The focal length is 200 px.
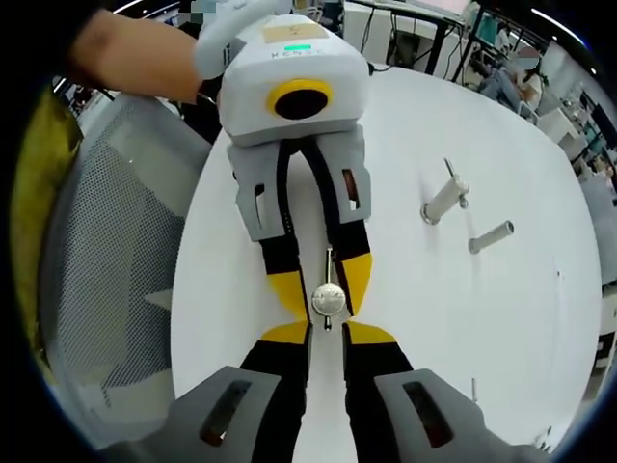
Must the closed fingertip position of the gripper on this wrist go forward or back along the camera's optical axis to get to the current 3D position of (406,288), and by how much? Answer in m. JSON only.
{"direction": "forward", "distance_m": 0.049}

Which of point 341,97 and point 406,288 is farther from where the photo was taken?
point 406,288

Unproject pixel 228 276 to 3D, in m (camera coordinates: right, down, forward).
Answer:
(-0.088, 0.041, 0.181)

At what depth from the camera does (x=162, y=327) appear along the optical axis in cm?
27.1

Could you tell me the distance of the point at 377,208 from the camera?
20.3 cm

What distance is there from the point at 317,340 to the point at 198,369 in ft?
0.431

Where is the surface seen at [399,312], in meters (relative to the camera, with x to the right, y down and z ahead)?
(0.072, 0.072, 0.167)

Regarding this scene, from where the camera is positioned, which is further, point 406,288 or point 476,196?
point 476,196

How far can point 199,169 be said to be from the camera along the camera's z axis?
24.1 centimetres

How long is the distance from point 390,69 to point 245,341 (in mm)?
540

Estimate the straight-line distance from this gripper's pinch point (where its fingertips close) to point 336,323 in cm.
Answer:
4.4

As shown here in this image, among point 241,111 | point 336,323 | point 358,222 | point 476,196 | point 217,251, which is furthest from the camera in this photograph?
point 476,196

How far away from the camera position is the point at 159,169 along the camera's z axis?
187 mm

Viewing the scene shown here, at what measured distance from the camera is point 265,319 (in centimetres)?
16.7

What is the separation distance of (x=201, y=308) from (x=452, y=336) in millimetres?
253

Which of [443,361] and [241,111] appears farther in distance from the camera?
[443,361]

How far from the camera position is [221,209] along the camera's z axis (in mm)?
206

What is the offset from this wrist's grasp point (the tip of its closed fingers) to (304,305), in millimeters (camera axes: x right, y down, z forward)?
(-14, -16, 0)

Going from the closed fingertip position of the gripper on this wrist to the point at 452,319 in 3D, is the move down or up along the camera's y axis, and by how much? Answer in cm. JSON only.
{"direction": "down", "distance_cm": 2.5}

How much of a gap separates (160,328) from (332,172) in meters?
0.403

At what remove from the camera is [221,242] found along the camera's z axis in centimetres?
19.3

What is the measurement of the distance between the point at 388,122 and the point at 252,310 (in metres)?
0.292

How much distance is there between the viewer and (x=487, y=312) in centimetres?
15.9

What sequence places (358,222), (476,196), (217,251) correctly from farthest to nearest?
(476,196) > (217,251) > (358,222)

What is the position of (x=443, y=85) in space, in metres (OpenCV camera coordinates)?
(0.290, -0.347, 0.316)

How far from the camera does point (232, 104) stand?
2.59 inches

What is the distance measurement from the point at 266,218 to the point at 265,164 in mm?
32
